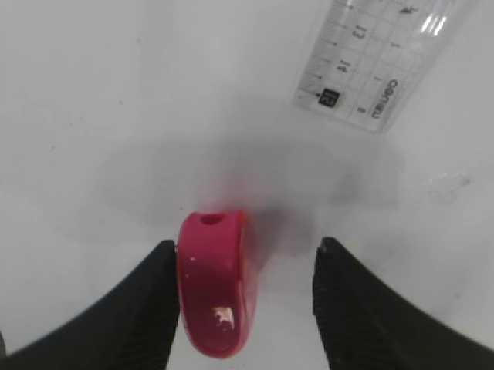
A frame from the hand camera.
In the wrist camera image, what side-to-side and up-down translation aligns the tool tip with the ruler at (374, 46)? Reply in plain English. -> Just 0.038 meters to the right and 0.060 meters up.
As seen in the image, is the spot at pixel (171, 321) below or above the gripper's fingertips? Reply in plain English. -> The spot at pixel (171, 321) appears below the gripper's fingertips in the image.
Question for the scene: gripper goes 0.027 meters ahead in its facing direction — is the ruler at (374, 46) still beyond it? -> No.
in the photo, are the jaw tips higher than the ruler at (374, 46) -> No.
